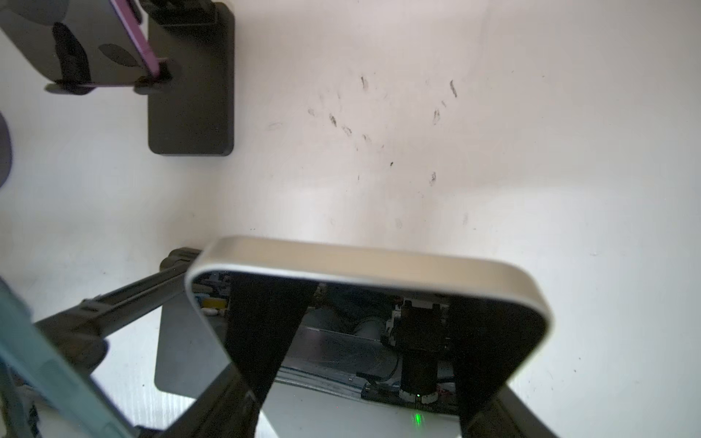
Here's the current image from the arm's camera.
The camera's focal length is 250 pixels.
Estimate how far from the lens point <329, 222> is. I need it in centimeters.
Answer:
About 20.3 cm.
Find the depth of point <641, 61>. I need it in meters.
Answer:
About 0.185 m.
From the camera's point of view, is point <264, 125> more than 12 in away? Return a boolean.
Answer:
False
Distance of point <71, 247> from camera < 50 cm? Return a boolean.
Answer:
True
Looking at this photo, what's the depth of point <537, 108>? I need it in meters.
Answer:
Close to 0.190 m.
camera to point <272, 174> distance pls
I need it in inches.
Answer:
It's about 8.1 in away.
